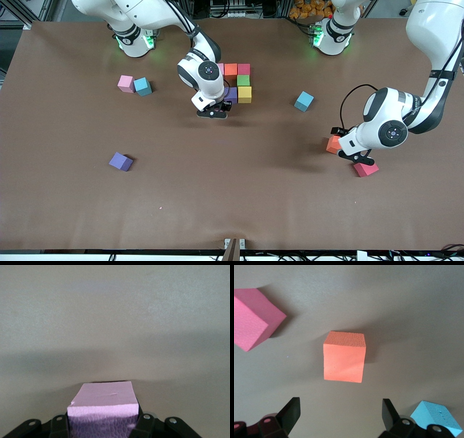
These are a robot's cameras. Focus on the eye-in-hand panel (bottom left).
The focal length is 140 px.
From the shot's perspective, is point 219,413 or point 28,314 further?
point 219,413

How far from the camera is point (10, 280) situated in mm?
168

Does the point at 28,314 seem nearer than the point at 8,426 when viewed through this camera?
Yes

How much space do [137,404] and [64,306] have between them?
0.141m

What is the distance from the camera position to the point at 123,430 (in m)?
0.115

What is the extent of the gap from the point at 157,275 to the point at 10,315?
19.0 cm

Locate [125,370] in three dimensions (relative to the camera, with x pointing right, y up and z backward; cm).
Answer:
(1.3, -2.4, -18.5)

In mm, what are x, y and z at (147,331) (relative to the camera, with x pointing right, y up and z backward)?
(40, 27, -177)

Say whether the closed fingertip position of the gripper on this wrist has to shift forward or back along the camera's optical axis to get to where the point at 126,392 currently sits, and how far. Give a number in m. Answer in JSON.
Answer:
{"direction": "back", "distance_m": 0.024}

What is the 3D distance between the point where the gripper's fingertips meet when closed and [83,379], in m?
0.047

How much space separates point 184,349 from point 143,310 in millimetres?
74

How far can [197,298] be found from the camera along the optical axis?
17.1 centimetres

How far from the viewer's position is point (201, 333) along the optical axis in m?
0.178

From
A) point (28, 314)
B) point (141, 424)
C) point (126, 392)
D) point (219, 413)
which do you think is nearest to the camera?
point (141, 424)

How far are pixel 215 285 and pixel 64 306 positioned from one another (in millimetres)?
189

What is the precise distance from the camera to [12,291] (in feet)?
0.557

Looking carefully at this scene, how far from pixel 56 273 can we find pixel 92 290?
4.7cm

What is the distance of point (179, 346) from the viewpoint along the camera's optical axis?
180 mm

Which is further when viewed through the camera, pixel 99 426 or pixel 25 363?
pixel 25 363

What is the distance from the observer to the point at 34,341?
0.589 ft

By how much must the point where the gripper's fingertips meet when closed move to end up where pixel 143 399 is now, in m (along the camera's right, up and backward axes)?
(0.049, -0.006, -0.028)

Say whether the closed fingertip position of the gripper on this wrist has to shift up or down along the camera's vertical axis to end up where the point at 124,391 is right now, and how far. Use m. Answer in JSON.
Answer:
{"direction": "up", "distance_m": 0.019}

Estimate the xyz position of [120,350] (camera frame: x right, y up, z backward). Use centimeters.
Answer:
(0.6, 0.2, -18.1)

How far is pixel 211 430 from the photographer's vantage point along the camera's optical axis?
0.652 feet

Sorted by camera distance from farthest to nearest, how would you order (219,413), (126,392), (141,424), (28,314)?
(219,413), (28,314), (126,392), (141,424)

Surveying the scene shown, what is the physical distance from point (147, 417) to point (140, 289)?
5.57 inches

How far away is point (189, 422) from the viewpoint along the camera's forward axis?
19.7 cm
